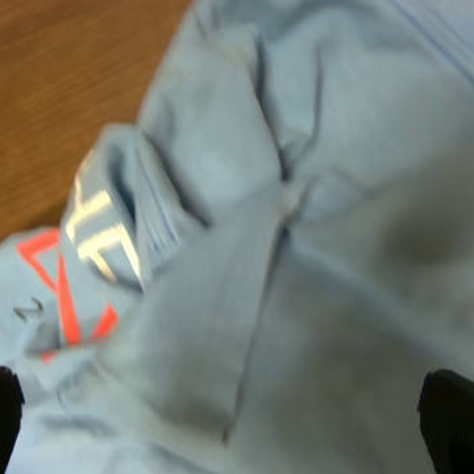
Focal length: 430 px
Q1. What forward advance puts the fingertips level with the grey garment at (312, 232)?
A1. approximately 8.9 centimetres

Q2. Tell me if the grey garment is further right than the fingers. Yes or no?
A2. yes

